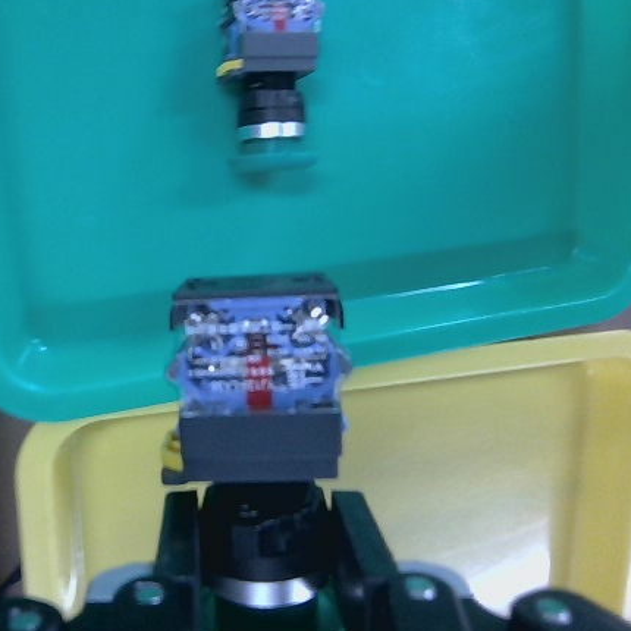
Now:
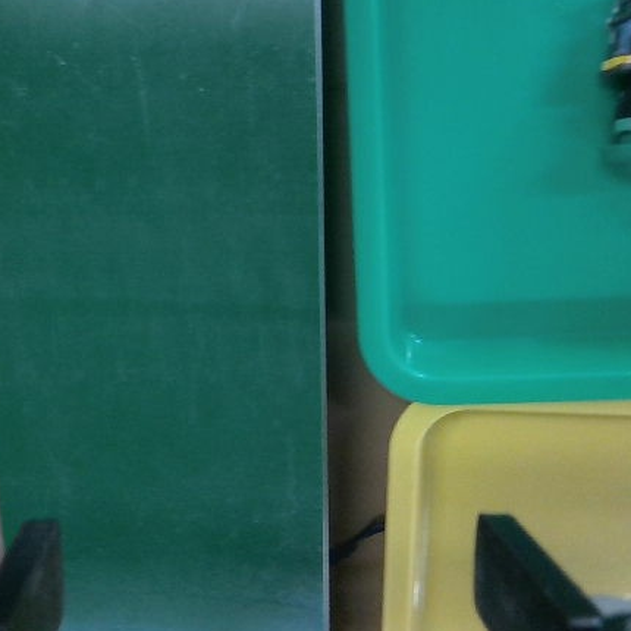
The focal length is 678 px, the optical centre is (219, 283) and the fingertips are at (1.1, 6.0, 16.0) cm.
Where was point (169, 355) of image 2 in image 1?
out of view
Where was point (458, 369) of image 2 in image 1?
[84, 376]
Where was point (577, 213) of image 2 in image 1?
[212, 221]
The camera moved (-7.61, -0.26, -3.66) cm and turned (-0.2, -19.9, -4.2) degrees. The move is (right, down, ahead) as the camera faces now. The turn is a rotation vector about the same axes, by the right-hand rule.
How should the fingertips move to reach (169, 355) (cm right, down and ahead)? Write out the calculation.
Same point in image 1: out of view, so can't triangulate
Depth ≈ 28.9 cm
Right of the camera = (x − centre x) × depth / focal length = (169 − 219) × 28.9 / 678 = -2.1 cm
Down from the camera = (y − centre y) × depth / focal length = (355 − 283) × 28.9 / 678 = 3.1 cm
From the fingertips = (right, down, depth) − fingertips = (-2.1, 3.1, 28.9) − (1.1, 6.0, 16.0) = (-3.2, -2.9, 12.9) cm
Between the fingers? no
